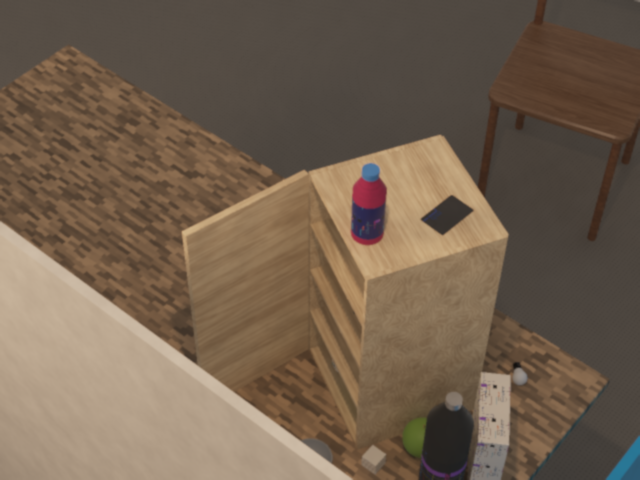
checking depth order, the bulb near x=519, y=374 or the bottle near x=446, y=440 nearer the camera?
bottle
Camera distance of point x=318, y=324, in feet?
8.1
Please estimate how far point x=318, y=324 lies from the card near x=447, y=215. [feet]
1.5
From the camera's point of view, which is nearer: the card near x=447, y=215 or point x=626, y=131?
card near x=447, y=215
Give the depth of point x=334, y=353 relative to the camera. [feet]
8.0
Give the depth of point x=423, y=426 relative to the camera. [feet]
7.9
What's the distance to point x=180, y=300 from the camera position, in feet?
8.9
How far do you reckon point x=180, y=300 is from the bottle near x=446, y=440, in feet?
2.5
